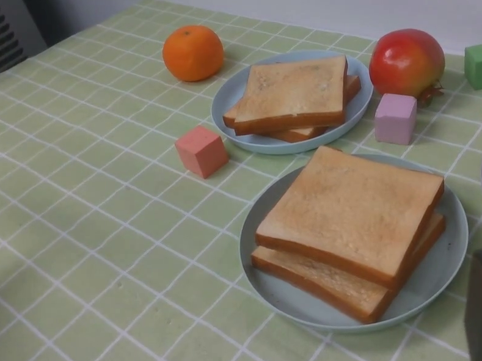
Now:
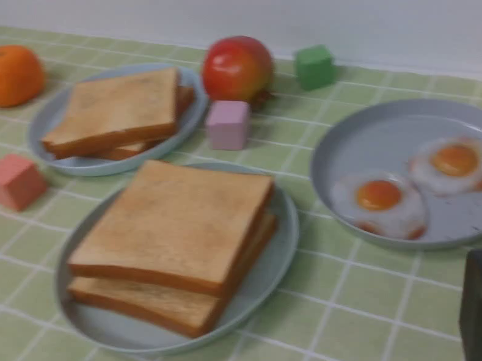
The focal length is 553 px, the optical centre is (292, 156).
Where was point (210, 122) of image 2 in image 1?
[378, 114]
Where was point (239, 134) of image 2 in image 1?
[406, 129]
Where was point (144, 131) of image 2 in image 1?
[315, 117]
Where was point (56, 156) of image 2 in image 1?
[237, 132]
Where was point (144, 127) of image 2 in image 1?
[315, 114]
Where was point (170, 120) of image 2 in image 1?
[339, 108]
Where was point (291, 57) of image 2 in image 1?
[461, 53]
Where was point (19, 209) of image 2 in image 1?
[205, 176]
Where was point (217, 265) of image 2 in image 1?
[389, 258]
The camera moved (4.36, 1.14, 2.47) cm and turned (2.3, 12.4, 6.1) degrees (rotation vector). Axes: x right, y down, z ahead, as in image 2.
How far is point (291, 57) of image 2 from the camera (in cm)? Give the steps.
In image 1: (461, 53)
Lens distortion: small
Corrected for the turn = (461, 53) rotated by (-2.3, -12.4, -6.1) degrees = (326, 69)
Shift in x = 326 − 291 = 35 px
Pixels from centre = 326 − 292 = 34 px
Depth = (focal length × move right − pixels from centre × move ahead) / shift = (553 × 4.36 − 34 × 2.47) / 35 = (2411.08 − 83.98) / 35 = 2327.1 / 35 = 66.5 cm
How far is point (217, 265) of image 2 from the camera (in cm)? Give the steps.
In image 1: (389, 258)
Lens distortion: small
Corrected for the turn = (389, 258) rotated by (-2.3, -12.4, -6.1) degrees = (280, 275)
Shift in x = 280 − 217 = 63 px
Pixels from centre = 280 − 292 = -12 px
Depth = (focal length × move right − pixels from centre × move ahead) / shift = (553 × 4.36 − (-12) × 2.47) / 63 = (2411.08 − (-29.64)) / 63 = 2440.72 / 63 = 38.7 cm
